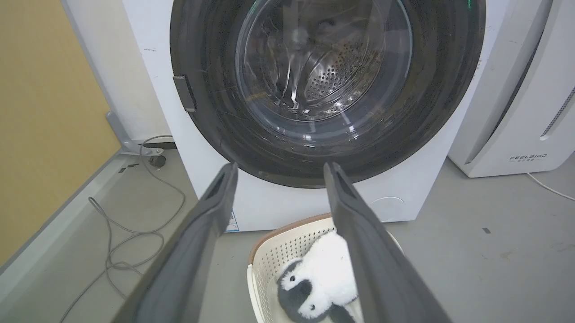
Along the camera's viewing axis, point x=367, y=108 is 45.4 centimetres out.
The distance from the camera to point x=156, y=166 comes out to 98.9 centimetres.
The distance between the lens and point x=449, y=142 is 47.7 centimetres.
Between point x=435, y=45 and point x=148, y=140, the one more in the foreground is point x=435, y=45.
